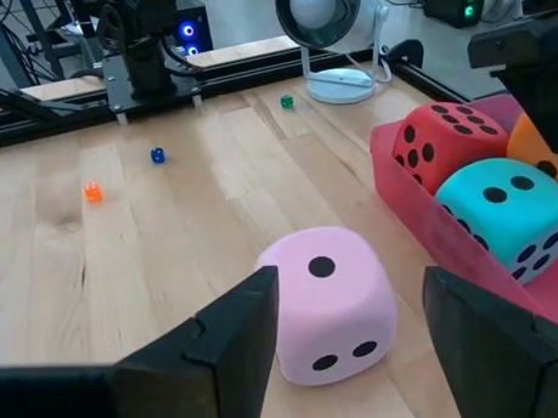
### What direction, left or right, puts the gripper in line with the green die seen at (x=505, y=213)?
right

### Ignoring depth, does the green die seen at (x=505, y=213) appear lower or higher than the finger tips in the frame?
higher

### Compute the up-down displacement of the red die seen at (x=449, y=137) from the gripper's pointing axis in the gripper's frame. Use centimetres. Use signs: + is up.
0.5

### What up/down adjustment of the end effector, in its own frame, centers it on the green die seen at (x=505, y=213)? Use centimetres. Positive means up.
-3.2

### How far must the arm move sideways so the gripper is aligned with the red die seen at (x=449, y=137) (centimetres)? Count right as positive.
8.8

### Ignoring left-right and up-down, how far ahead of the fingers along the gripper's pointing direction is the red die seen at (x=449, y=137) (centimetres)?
20.8

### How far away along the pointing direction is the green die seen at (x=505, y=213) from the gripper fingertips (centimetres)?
14.3

